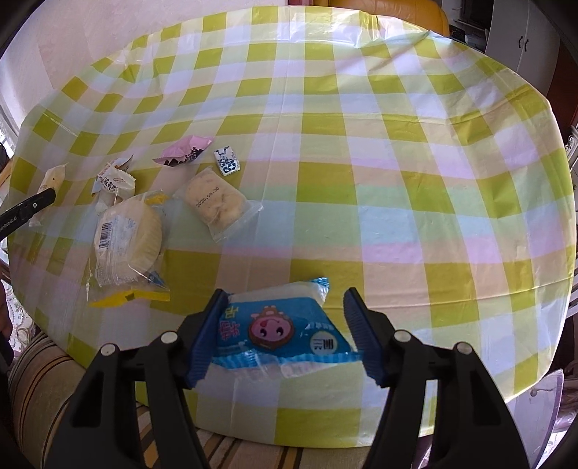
1. What distance is the yellow-and-white checked tablecloth at 361,142 from the camera at? Roughly is fine.
25 centimeters
2. please estimate depth for the spot at 322,181
Roughly is fine.
21 centimeters
3. What's the range from the camera to the pink wrapper at 185,151? Roughly is fine.
22 centimeters
4. Is the small blue-white candy at 226,162 out past 10 centimeters from the camera? Reply YES or NO.
YES
